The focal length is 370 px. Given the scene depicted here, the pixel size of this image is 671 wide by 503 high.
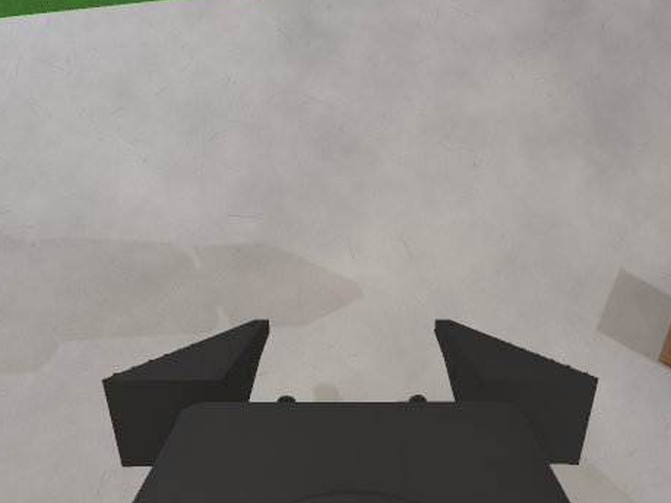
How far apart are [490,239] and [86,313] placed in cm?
19.2

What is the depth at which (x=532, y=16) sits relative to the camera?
0.642 ft

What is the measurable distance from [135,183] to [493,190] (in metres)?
0.177

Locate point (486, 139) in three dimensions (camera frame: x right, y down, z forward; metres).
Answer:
(0.080, -0.060, 0.189)

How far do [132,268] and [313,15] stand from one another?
15.6 centimetres

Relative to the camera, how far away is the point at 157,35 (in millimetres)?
186

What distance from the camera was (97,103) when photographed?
0.598 feet

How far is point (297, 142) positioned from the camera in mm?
185

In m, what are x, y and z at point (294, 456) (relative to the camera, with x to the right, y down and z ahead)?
(-0.008, 0.042, 0.082)

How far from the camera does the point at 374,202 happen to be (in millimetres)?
185

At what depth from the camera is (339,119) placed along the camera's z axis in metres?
0.187

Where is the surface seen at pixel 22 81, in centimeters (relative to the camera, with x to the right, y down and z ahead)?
(-14.8, -8.2, 18.1)

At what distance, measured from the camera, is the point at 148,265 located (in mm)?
178

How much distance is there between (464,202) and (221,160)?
0.404 feet

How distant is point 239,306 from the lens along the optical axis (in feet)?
0.586

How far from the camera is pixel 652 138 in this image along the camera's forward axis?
0.635 ft
